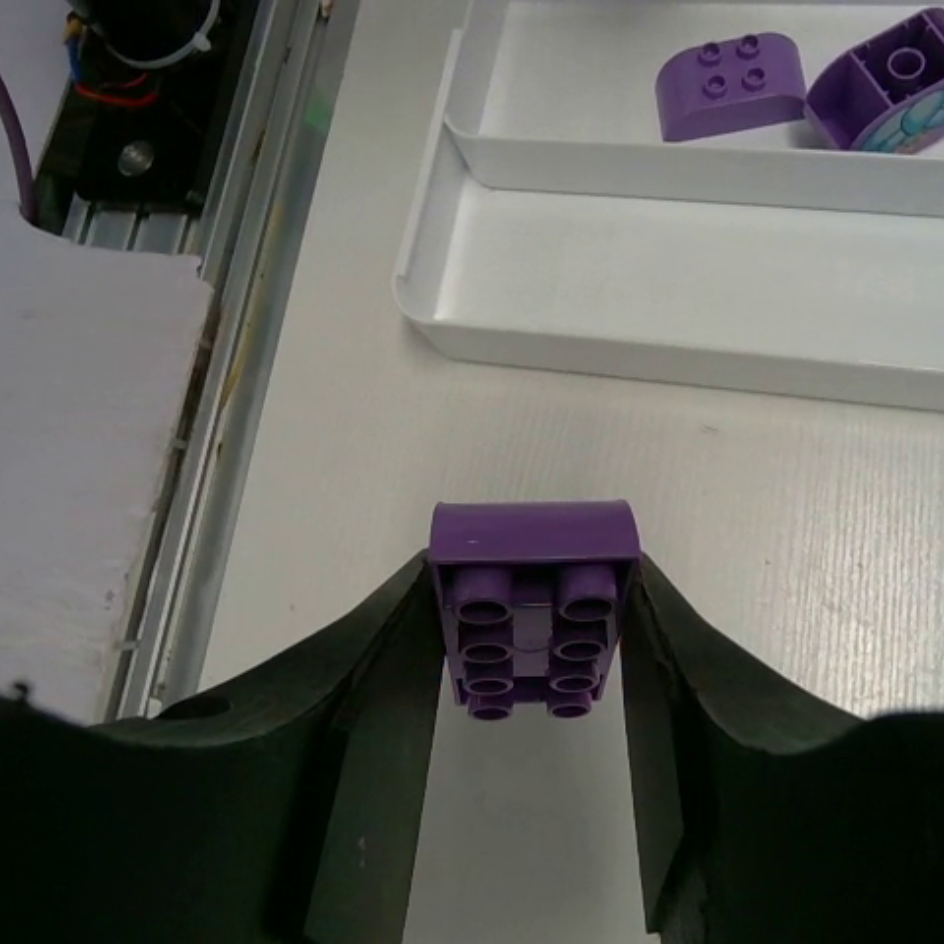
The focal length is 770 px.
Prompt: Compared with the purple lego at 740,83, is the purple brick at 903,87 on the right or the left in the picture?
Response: right

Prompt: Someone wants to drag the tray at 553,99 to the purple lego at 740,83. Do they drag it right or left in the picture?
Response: right

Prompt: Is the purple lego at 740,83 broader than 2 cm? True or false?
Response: true

